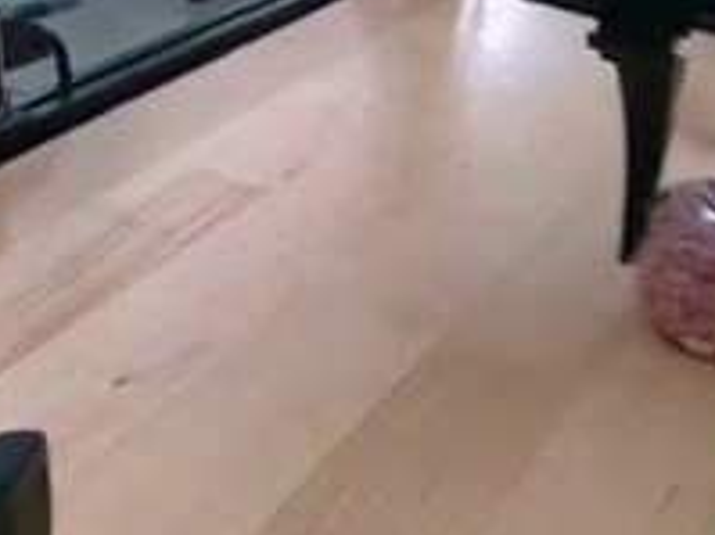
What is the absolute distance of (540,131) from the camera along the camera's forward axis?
514 mm

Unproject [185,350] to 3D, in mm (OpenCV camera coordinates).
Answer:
(-52, 25, 349)

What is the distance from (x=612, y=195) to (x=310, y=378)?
0.592ft

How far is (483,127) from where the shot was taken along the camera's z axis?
0.512 m

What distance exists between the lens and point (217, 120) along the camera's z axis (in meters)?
0.493

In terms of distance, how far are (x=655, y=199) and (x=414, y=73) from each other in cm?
19.6

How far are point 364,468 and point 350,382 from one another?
0.127 ft

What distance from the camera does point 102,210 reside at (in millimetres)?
416

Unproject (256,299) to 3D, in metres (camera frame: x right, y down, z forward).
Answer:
(-0.033, 0.011, 0.377)

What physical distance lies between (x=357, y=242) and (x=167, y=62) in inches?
6.70

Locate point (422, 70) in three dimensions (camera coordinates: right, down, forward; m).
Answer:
(0.030, -0.094, 0.563)

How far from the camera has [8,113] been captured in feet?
1.461

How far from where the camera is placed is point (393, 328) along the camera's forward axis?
371mm

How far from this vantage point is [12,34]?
0.441 meters

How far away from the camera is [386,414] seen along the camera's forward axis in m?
0.332

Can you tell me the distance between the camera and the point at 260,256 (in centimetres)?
40.0

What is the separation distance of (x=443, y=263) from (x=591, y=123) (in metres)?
0.151
